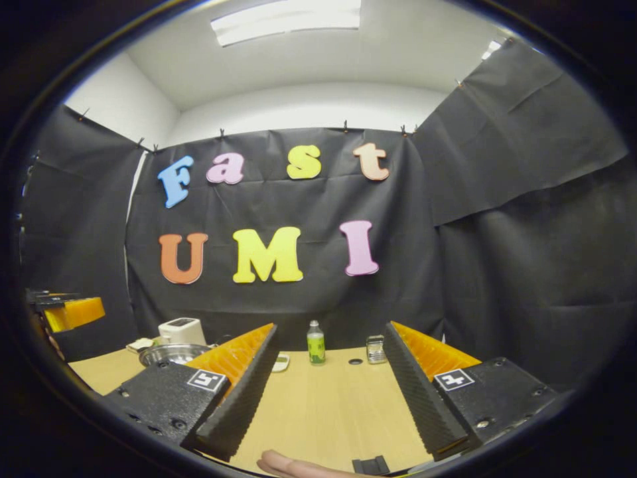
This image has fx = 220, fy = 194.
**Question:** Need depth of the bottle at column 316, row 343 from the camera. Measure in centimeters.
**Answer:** Around 67.4 centimeters

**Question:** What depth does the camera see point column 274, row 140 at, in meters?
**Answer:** Around 1.220 meters

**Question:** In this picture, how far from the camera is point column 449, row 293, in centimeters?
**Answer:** Around 86.4 centimeters

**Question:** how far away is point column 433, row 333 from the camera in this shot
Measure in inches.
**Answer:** Around 35.3 inches

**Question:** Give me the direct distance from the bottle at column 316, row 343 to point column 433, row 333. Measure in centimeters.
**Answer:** Around 66.2 centimeters

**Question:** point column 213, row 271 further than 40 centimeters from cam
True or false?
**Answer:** True

